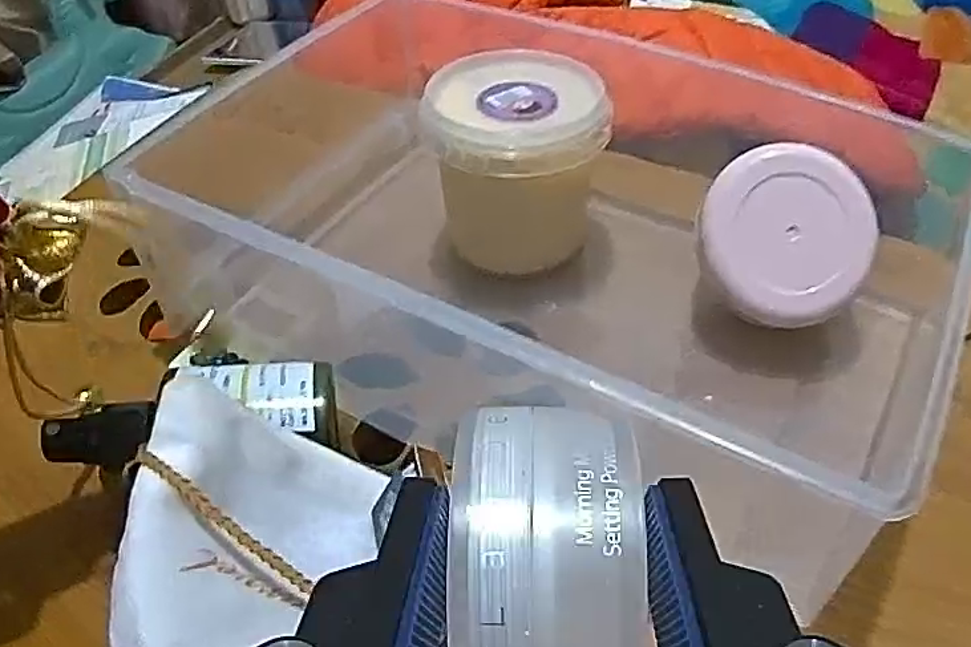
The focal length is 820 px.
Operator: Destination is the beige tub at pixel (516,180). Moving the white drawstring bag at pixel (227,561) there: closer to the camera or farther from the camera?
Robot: farther
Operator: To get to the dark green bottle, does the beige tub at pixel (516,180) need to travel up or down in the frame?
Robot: down
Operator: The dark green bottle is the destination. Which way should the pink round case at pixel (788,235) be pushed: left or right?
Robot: left
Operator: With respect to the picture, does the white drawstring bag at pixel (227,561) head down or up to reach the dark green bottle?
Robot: up
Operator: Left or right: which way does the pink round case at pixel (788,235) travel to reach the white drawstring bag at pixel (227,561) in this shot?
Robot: left
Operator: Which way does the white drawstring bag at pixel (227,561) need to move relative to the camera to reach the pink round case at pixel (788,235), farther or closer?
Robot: farther
